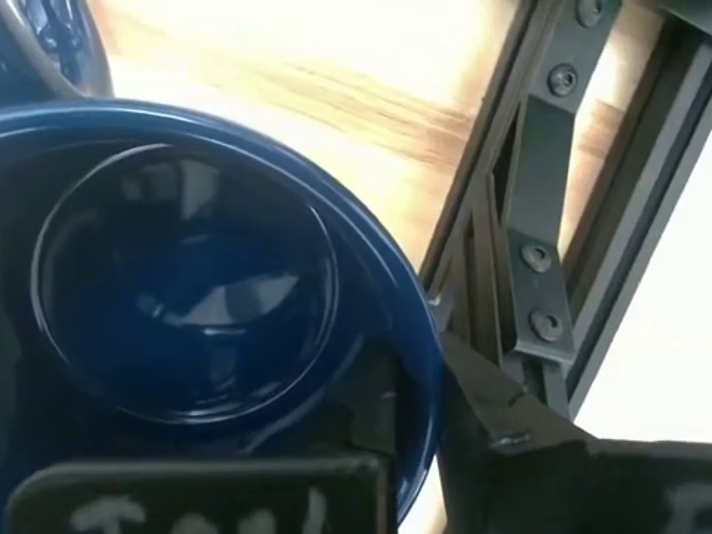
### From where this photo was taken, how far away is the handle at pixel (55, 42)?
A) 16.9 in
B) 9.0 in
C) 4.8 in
C

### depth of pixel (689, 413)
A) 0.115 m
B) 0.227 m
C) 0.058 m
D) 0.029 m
B

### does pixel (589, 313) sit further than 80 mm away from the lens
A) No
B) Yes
B

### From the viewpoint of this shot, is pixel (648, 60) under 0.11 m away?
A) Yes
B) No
B

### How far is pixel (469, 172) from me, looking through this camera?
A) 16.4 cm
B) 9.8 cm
A

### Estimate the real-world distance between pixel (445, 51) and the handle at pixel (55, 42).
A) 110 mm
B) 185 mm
A

